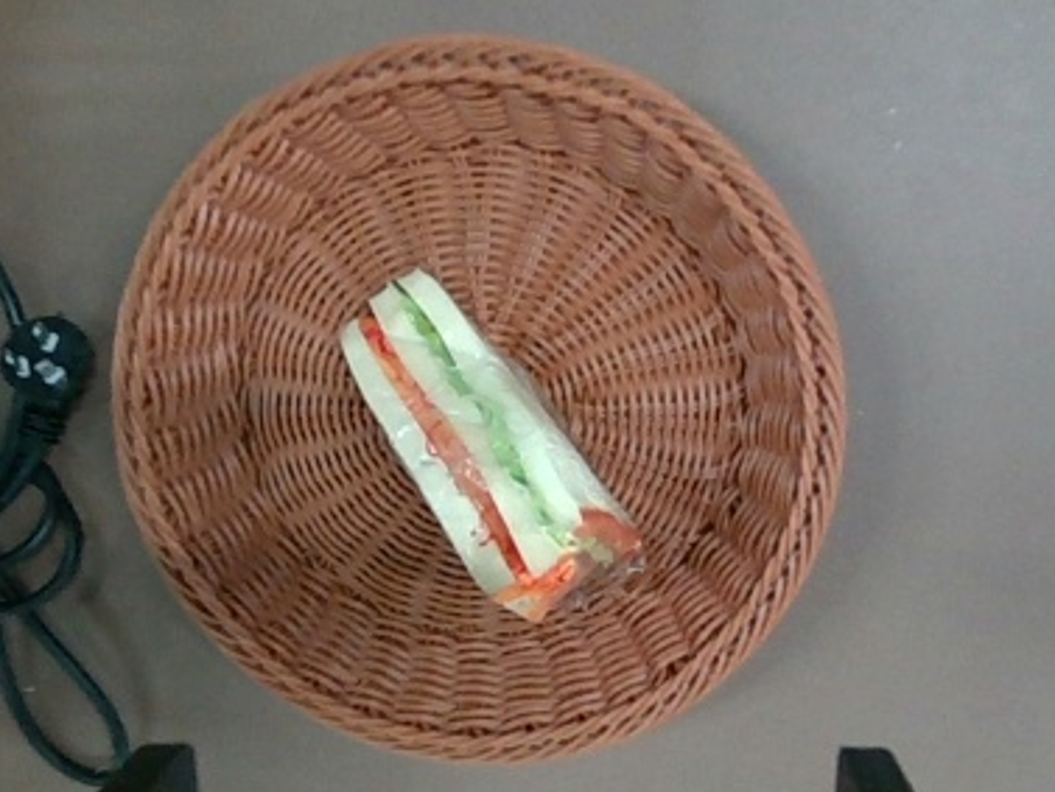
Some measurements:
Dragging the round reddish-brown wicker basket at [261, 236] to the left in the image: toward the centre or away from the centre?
away from the centre
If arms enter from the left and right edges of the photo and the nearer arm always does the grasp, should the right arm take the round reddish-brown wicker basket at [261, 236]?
no
